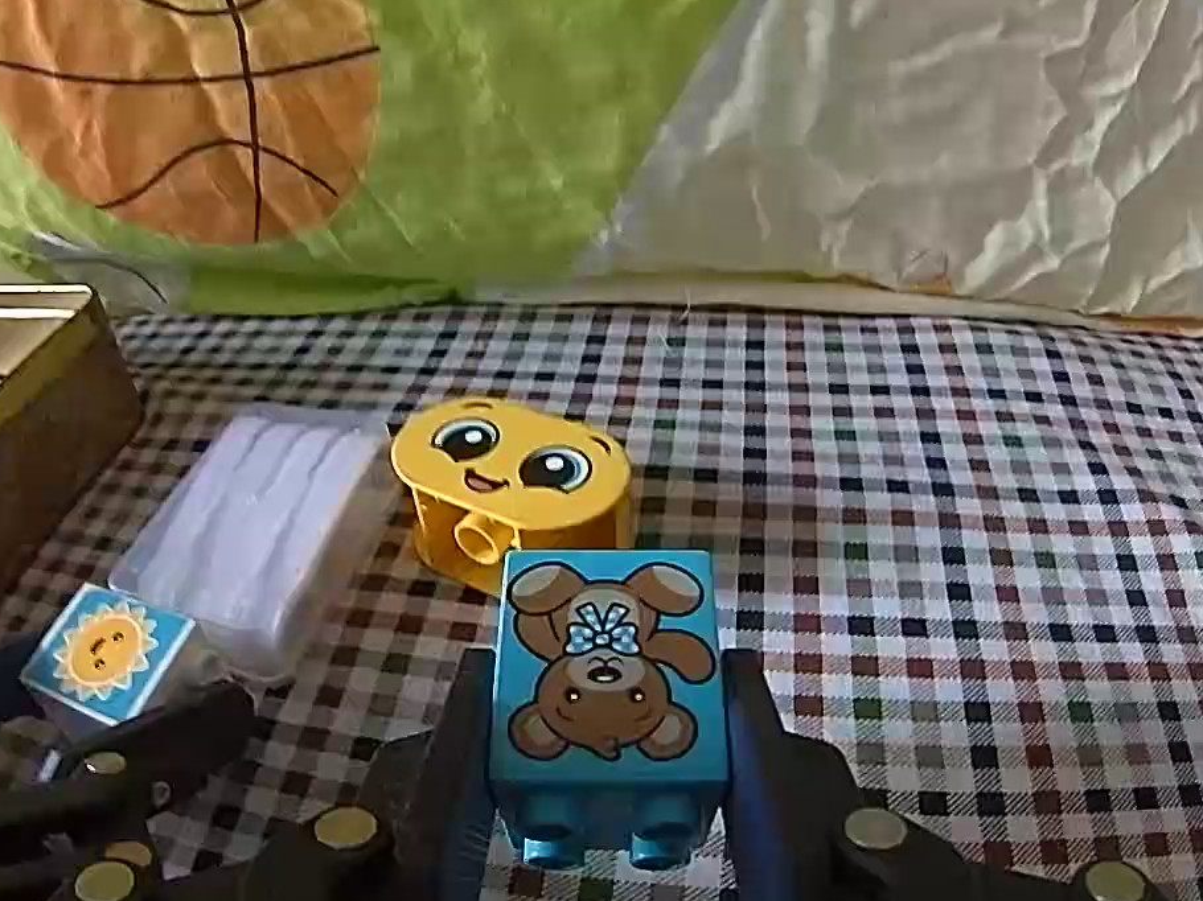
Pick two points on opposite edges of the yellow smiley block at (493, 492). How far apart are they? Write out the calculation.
Actual size ≈ 5.2 cm
Edges: (417, 513), (625, 456)
Size in the image = √((625 - 417)² + (513 - 456)²) = 216 px
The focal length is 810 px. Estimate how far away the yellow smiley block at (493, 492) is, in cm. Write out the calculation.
Depth = focal length · actual size / size in the image = 810 · 5.2 / 216 = 19.5 cm
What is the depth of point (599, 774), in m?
0.10
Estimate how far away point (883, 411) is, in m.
0.25
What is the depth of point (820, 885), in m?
0.07
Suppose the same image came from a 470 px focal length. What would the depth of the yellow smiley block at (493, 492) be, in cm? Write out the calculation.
Depth = focal length · actual size / size in the image = 470 · 5.2 / 216 = 11.3 cm
